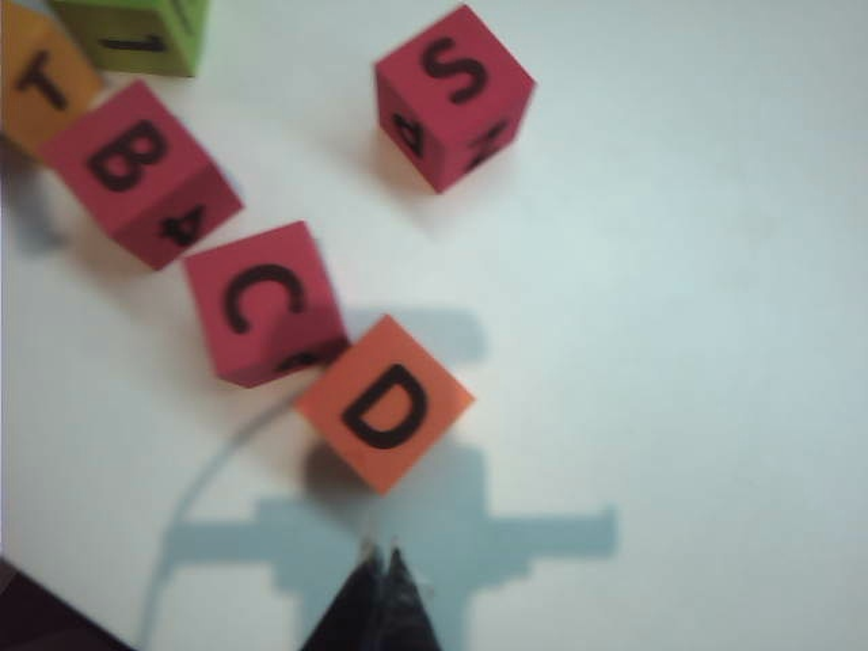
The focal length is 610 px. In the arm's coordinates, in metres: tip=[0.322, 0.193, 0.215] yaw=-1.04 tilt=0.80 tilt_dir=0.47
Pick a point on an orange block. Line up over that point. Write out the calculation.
Orange block: at (384, 403)
Where the gripper would land: (400, 509)
Gap right in the image ≈ -0.007 m
Gap up in the image ≈ 0.041 m
Image right, in the arm's axes = (cos(yaw), sin(yaw)) = (cos(-1.04), sin(-1.04)) = (0.506, -0.862)
Image up, in the arm's axes = (-sin(yaw), cos(yaw)) = (0.862, 0.506)
Move = gap right × image right + gap up × image up = -0.007 × (0.506, -0.862) + 0.041 × (0.862, 0.506) = (0.032, 0.027) m
Target = tip + move = (0.322, 0.193) + (0.032, 0.027) = (0.354, 0.220) m
Length of the move = √(0.032² + 0.027²) = 0.042 m
Lined up before moving (within 0.02 m)? 0.042 ≥ 0.02, so no
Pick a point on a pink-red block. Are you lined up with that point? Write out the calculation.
Pink-red block: at (128, 159)
Where the gripper would land: (400, 509)
Gap right in the image ≈ -0.114 m
Gap up in the image ≈ 0.136 m
Image right, in the arm's axes = (cos(yaw), sin(yaw)) = (cos(-1.04), sin(-1.04)) = (0.506, -0.862)
Image up, in the arm's axes = (-sin(yaw), cos(yaw)) = (0.862, 0.506)
Move = gap right × image right + gap up × image up = -0.114 × (0.506, -0.862) + 0.136 × (0.862, 0.506) = (0.060, 0.167) m
Target = tip + move = (0.322, 0.193) + (0.060, 0.167) = (0.382, 0.360) m
Length of the move = √(0.060² + 0.167²) = 0.177 m
Lined up (within 0.02 m)? 0.177 ≥ 0.02, so no
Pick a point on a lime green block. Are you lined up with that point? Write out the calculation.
Lime green block: at (152, 37)
Where the gripper would land: (400, 509)
Gap right in the image ≈ -0.121 m
Gap up in the image ≈ 0.208 m
Image right, in the arm's axes = (cos(yaw), sin(yaw)) = (cos(-1.04), sin(-1.04)) = (0.506, -0.862)
Image up, in the arm's axes = (-sin(yaw), cos(yaw)) = (0.862, 0.506)
Move = gap right × image right + gap up × image up = -0.121 × (0.506, -0.862) + 0.208 × (0.862, 0.506) = (0.118, 0.210) m
Target = tip + move = (0.322, 0.193) + (0.118, 0.210) = (0.440, 0.403) m
Length of the move = √(0.118² + 0.210²) = 0.241 m
Lined up (within 0.02 m)? 0.241 ≥ 0.02, so no
